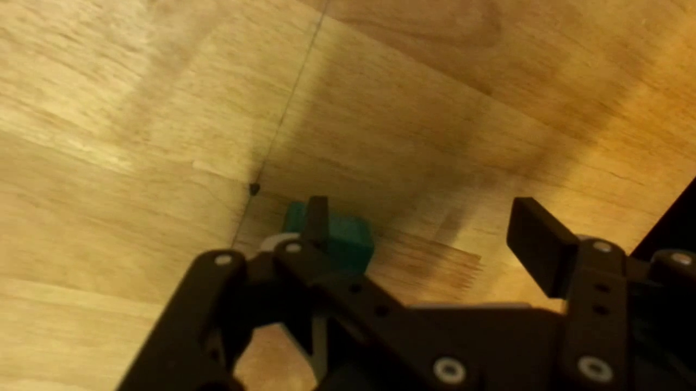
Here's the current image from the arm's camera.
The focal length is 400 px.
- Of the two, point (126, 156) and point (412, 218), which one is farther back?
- point (412, 218)
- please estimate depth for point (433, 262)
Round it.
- 22 centimeters
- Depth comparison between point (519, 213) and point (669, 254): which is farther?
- point (519, 213)
